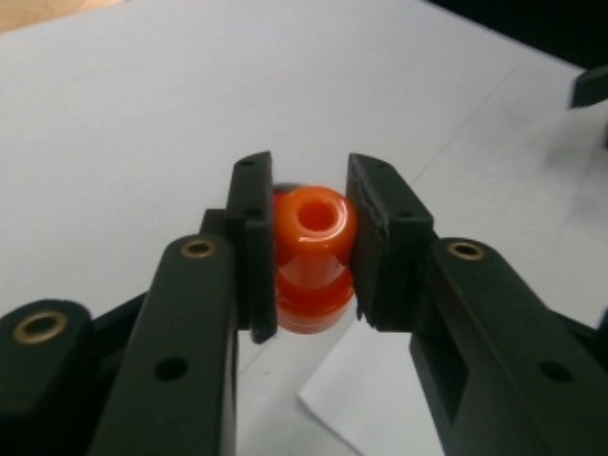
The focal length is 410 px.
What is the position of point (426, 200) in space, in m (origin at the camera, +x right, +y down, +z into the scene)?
(0.076, -0.017, 0.262)

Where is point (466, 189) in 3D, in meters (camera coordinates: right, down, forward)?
(0.107, -0.026, 0.278)

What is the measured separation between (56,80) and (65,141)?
0.065 meters

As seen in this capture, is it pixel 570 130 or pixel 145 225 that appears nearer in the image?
pixel 145 225

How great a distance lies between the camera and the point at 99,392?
6.1 centimetres

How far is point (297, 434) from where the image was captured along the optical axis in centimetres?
15.7

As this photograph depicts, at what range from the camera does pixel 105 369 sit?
63 millimetres

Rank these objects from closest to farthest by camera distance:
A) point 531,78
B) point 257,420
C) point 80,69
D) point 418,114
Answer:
point 257,420 < point 80,69 < point 418,114 < point 531,78

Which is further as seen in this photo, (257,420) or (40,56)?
(40,56)

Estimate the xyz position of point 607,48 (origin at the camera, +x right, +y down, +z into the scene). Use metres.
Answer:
(0.356, -0.212, 0.503)

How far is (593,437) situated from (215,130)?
0.825 feet

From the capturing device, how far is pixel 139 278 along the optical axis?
0.605 ft

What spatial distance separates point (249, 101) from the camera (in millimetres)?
293

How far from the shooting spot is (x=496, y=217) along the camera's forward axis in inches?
10.44

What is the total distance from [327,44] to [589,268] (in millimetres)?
273

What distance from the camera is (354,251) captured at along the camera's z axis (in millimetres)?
102

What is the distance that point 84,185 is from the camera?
0.213 meters

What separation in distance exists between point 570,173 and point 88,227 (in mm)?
330

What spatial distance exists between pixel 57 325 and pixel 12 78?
0.277 meters

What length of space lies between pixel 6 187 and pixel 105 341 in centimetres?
18.2

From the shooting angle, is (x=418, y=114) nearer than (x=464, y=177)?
No

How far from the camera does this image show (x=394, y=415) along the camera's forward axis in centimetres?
17.0

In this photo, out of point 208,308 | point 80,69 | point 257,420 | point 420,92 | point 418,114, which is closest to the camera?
point 208,308
